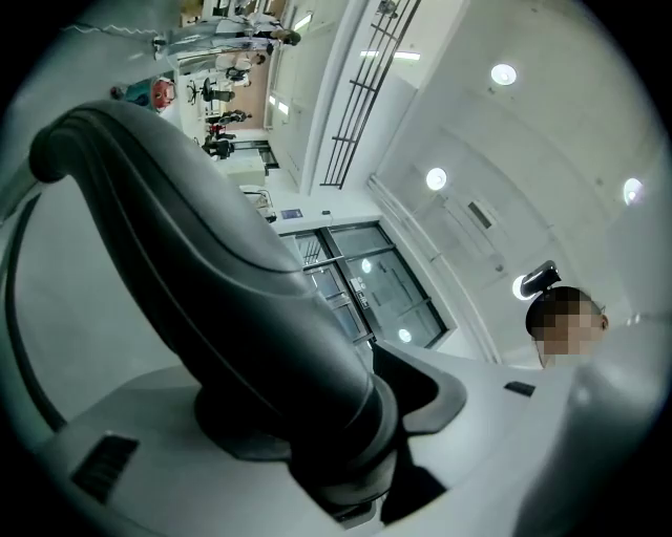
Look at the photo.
The estimated depth of the spot at 301,254 from the camera is 3.55 m.
In terms of distance to the camera, between the spot at 335,148 and the spot at 374,154 the larger belongs to the spot at 374,154.
The vector from the spot at 301,254 to the spot at 335,148 has a length of 2.77 m.
The spot at 374,154 and the spot at 394,329 are 4.69 m apart.
The distance from the camera to the spot at 369,122 comes out to 3.06 m.
The spot at 394,329 is at a depth of 3.05 m.
As the crow flies, the spot at 369,122 to the spot at 435,179 is 2.15 m.
